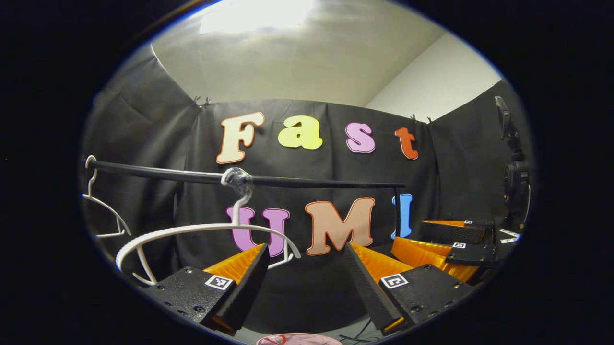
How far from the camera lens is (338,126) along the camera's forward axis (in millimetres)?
881

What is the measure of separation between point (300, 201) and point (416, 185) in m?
0.70

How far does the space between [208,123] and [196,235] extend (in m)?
0.75

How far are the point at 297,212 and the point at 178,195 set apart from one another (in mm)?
644

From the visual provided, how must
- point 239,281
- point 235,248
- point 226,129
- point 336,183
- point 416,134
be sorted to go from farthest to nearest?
1. point 416,134
2. point 226,129
3. point 235,248
4. point 336,183
5. point 239,281

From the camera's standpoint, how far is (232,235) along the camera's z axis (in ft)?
1.92

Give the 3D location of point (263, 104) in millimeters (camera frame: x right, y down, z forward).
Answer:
(-285, -500, 871)

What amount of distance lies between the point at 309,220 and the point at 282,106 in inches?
30.31

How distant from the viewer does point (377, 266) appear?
91mm

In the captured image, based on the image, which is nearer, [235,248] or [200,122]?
[235,248]

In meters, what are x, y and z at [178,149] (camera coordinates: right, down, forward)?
(-0.763, -0.156, 0.660)

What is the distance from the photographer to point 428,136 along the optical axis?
38.57 inches

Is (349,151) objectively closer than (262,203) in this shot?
No

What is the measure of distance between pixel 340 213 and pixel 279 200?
0.29 metres

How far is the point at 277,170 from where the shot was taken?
27.48 inches

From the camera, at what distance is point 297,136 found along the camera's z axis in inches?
30.82

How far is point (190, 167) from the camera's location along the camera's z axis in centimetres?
67.0

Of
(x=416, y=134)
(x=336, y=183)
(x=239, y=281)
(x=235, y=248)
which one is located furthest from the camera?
(x=416, y=134)

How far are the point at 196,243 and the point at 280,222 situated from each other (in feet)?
1.48

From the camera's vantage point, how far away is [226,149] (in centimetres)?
71.6

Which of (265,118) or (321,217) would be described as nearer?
(321,217)

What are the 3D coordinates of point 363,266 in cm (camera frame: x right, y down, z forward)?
(4.4, 8.4, 9.4)

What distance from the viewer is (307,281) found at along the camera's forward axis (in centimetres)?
54.3
